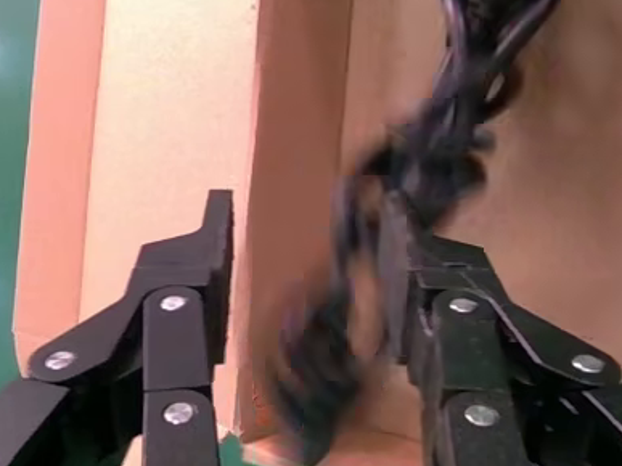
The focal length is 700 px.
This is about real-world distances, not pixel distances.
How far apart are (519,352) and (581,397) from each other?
13mm

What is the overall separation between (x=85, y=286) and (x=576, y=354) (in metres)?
0.318

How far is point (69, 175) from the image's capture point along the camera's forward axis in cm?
38.9

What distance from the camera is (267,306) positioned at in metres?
0.267

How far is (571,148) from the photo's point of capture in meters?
0.242

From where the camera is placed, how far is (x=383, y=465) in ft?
0.805

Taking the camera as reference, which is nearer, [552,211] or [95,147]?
[552,211]

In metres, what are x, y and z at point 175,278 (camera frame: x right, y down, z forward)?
(-0.025, 0.008, 0.128)

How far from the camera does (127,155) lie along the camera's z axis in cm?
35.4

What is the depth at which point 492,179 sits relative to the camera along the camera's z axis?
10.16 inches

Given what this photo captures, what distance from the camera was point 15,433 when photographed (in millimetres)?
90

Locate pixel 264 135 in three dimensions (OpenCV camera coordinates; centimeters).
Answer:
(-1.8, -3.6, 25.6)

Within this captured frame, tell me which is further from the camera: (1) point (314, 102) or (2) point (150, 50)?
(2) point (150, 50)

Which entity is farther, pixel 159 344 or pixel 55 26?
pixel 55 26

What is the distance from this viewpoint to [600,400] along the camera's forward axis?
0.105 meters

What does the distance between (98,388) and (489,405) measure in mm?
58

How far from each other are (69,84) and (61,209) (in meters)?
0.071

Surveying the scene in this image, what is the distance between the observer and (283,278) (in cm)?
27.2

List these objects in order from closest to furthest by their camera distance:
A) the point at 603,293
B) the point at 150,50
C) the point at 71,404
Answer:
the point at 71,404 → the point at 603,293 → the point at 150,50

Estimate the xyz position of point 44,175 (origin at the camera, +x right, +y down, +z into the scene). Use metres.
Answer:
(-0.154, -0.033, 0.393)

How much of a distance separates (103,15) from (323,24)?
0.160 meters

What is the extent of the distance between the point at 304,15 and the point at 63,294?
0.221 metres

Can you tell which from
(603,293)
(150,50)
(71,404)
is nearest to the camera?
(71,404)
